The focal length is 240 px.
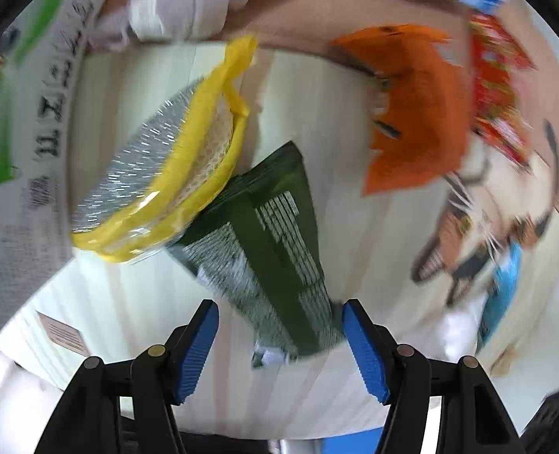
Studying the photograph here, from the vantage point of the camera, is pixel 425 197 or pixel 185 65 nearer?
pixel 185 65

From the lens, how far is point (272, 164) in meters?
0.116

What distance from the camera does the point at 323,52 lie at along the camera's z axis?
0.101 metres

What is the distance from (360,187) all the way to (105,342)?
24.2 centimetres

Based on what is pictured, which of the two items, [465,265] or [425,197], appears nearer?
[425,197]

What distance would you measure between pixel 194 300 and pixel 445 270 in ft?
0.639

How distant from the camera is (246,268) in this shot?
121mm

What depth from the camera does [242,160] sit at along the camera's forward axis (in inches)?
4.66

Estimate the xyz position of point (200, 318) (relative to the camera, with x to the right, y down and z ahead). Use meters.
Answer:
(-0.036, 0.041, 0.099)

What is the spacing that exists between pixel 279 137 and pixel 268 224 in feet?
0.145

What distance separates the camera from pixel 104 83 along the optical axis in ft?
0.294

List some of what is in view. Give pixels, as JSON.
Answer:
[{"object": "red packet", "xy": [500, 88]}]

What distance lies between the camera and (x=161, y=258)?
13.5 centimetres

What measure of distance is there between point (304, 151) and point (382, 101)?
0.055 meters

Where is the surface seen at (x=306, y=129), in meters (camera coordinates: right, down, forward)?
(0.014, -0.050, 0.116)

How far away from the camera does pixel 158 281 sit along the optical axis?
0.140 metres

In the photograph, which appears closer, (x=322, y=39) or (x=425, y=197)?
(x=322, y=39)

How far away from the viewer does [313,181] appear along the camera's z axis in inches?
4.94
